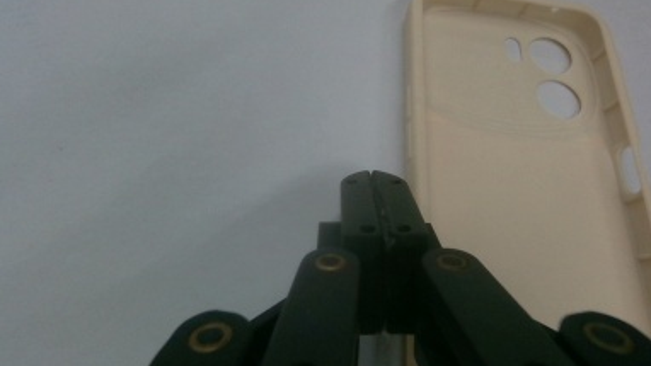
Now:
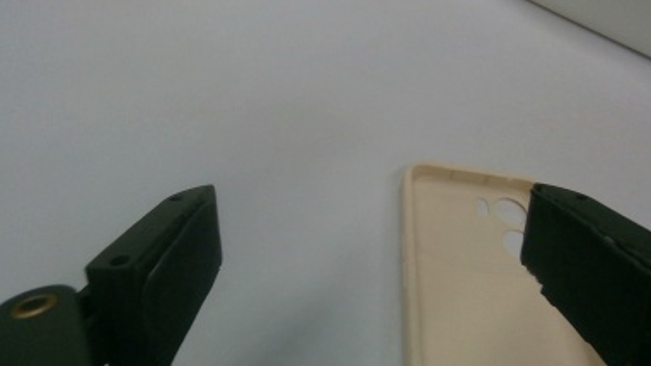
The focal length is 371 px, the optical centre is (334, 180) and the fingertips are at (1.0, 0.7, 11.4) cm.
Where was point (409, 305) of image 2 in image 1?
[416, 178]
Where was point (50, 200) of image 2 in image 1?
out of view
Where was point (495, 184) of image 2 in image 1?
[532, 18]
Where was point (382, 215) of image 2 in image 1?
[381, 60]
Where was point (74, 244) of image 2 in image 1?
out of view
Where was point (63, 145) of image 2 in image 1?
out of view
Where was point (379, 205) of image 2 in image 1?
[376, 46]
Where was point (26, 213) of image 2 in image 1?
out of view
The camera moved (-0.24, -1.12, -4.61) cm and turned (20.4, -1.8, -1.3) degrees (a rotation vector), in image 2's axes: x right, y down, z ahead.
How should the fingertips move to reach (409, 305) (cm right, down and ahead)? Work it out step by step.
Match in image 1: (416, 178)
Lens distortion: small
Corrected for the turn = (416, 178) rotated by (-20.4, 1.8, 1.3) degrees = (433, 318)
Shift in x = 433 − 409 = 24 px
Pixels from centre = 433 − 334 = 99 px
Depth = (focal length × move right − pixels from centre × move ahead) ÷ shift = (371 × (-0.24) − 99 × (-4.61)) ÷ 24 = (-89.04 − (-456.39)) ÷ 24 = 367.35 ÷ 24 = 15.3 cm
Right of the camera = (x − centre x) × depth ÷ focal length = (409 − 334) × 15.3 ÷ 371 = 3.1 cm
Down from the camera = (y − centre y) × depth ÷ focal length = (305 − 180) × 15.3 ÷ 371 = 5.2 cm
Offset = (right, down, depth) − fingertips = (3.1, 5.2, 15.3) − (1.0, 0.7, 11.4) = (2.1, 4.5, 3.9) cm
Would closing now pinch that exact spot? no
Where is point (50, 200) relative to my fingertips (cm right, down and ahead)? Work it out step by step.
Match in image 1: out of view, so can't triangulate
Estimated depth ≈ 17.3 cm
Right of the camera ≈ -13.4 cm
Down from the camera ≈ 0.9 cm
Offset = (right, down, depth) − fingertips = (-13.4, 0.9, 17.3) − (1.0, 0.7, 11.4) = (-14.4, 0.2, 5.9) cm
Would closing now pinch that exact spot? no
